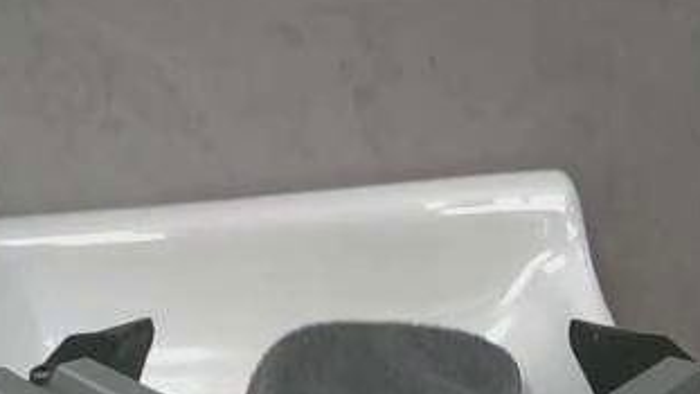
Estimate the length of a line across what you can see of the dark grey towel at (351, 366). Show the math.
Physical size: about 8.5 cm
Opposite edges: (255, 366), (518, 366)
Apparent size = 518 - 255 = 263 px
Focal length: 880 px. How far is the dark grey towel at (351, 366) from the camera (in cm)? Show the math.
Depth = focal length * physical size / apparent size = 880 * 8.5 / 263 = 28.4 cm
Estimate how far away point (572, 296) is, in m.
0.316
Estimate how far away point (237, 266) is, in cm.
33.9
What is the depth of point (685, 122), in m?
0.340
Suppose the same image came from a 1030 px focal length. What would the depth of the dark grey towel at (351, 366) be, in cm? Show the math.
Depth = focal length * physical size / apparent size = 1030 * 8.5 / 263 = 33.3 cm
